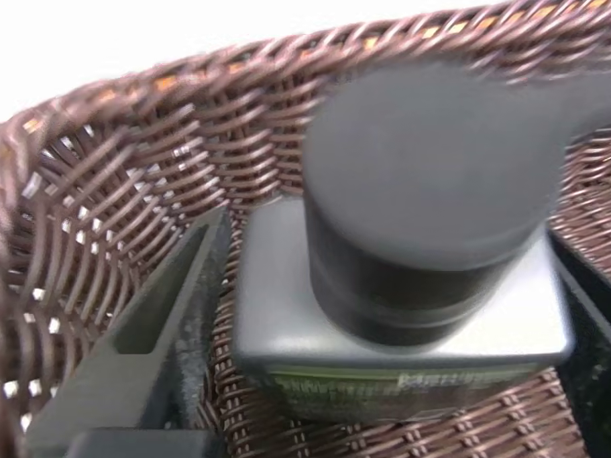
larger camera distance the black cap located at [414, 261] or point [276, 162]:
point [276, 162]
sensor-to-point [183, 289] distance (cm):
10
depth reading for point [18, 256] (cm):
11
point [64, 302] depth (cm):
12
